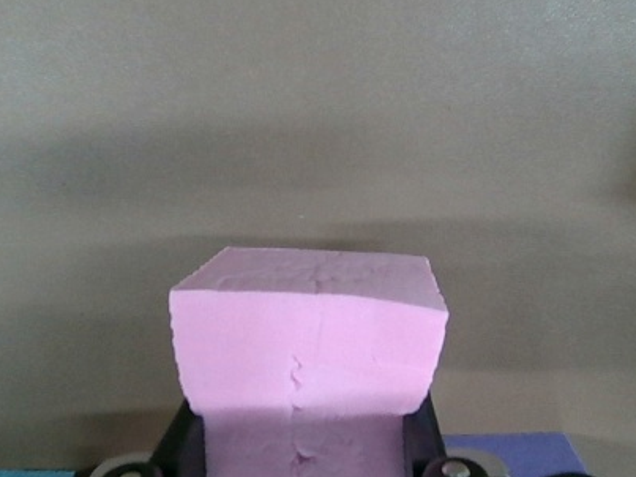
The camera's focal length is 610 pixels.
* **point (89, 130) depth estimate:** 24 cm
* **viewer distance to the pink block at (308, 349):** 13 cm
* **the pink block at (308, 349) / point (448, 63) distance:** 14 cm
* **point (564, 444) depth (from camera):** 25 cm
